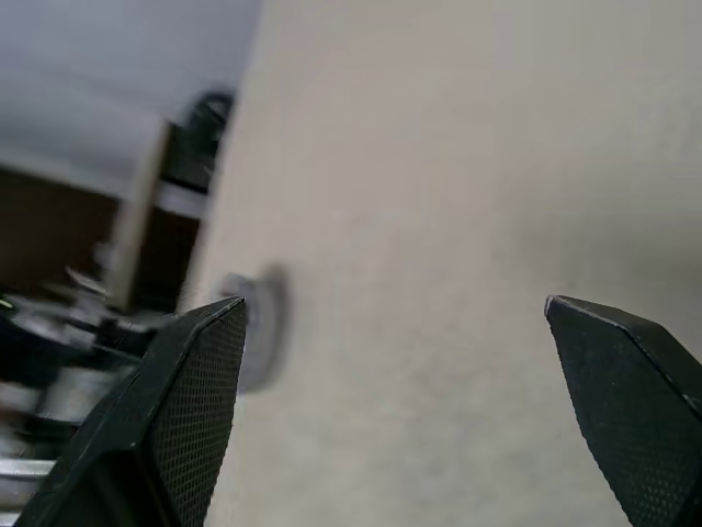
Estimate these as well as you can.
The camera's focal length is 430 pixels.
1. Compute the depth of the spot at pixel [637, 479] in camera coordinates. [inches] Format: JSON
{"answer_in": 3}
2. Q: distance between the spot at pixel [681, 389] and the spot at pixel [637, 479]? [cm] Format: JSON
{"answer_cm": 2}
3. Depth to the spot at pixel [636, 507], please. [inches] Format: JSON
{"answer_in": 3}
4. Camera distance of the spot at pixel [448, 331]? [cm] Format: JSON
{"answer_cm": 21}
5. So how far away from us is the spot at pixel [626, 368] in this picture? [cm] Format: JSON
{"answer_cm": 7}
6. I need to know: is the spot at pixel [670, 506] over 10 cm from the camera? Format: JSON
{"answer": false}
